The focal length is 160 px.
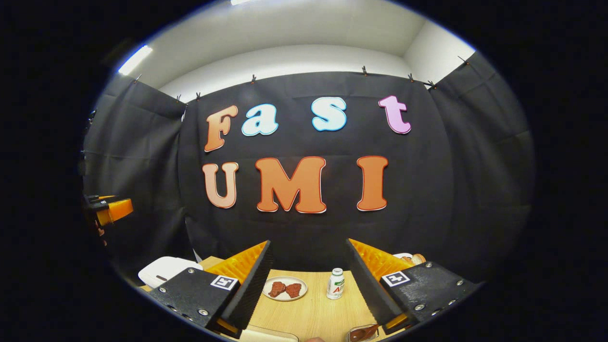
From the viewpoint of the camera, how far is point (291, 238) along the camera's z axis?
0.776m

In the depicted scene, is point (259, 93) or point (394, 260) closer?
point (394, 260)

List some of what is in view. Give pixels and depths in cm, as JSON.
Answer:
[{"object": "small white bottle", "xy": [335, 284], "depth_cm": 39.6}, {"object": "round plate", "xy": [285, 288], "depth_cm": 47.9}]

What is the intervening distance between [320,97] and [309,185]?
0.583 meters

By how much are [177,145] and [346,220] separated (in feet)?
4.481

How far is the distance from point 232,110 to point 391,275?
1136mm

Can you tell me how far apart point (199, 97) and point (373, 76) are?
1.406m

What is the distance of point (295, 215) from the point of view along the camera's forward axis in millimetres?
779

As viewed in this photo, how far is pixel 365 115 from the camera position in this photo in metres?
0.788

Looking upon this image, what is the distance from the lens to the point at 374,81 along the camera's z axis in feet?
2.646

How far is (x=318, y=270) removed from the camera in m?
0.736

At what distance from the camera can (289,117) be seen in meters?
0.831

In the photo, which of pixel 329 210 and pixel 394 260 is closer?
pixel 394 260

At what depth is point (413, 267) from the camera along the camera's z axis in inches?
2.41

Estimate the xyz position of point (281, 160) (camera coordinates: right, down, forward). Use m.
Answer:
(-0.117, -0.063, 0.802)

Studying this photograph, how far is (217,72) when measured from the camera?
3.226 feet

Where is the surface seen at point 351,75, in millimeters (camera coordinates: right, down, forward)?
(320, -743, 828)

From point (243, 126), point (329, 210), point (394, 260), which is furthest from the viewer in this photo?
point (243, 126)
